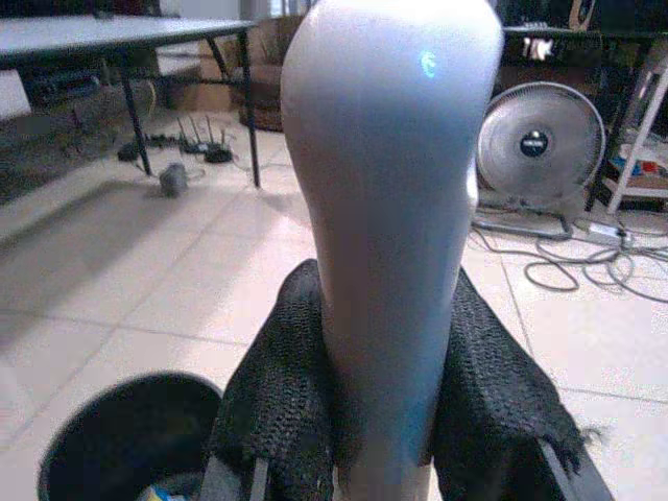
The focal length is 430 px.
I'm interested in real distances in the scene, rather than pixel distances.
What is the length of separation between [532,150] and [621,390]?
757 mm

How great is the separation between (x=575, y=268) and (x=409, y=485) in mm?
1371

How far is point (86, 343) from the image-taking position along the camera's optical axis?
3.207 ft

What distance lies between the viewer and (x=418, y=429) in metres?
0.065

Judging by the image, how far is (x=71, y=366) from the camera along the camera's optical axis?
3.024 ft

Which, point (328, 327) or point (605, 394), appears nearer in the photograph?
point (328, 327)

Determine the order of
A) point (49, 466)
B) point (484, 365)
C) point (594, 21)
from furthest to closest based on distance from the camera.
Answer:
point (594, 21) > point (49, 466) > point (484, 365)

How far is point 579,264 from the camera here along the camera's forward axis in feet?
4.175

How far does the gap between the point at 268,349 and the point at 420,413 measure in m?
0.024

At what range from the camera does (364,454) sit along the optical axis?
0.068m

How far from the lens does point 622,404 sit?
86.3 cm

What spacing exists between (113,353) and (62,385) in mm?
111

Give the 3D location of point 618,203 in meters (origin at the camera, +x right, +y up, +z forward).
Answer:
(1.005, 0.177, 1.516)

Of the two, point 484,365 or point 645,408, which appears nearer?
point 484,365

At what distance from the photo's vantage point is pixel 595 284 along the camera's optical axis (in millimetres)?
1191

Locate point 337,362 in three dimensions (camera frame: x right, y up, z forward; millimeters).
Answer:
(0, -16, 62)

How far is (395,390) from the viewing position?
0.196 feet
